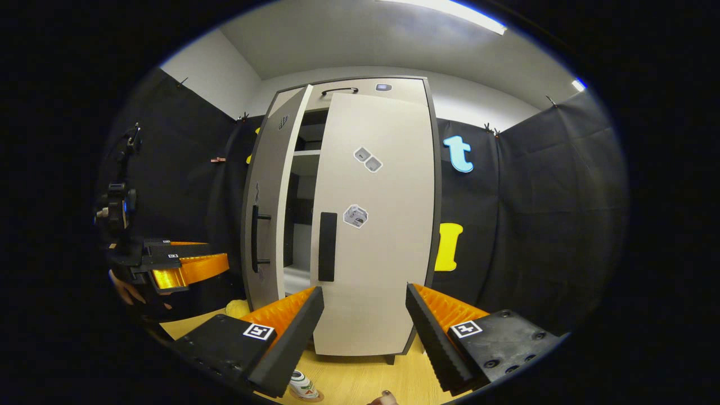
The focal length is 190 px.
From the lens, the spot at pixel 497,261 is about 79.7 centimetres away.
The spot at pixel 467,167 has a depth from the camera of 92.2 centimetres.
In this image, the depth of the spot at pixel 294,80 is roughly 116.4 centimetres.
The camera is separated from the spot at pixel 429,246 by 35.3 centimetres.
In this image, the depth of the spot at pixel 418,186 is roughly 36.5 centimetres.
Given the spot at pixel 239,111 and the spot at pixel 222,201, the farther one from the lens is the spot at pixel 239,111.
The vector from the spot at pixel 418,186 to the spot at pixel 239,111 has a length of 163.5 centimetres.
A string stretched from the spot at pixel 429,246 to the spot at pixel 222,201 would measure 112.3 centimetres.
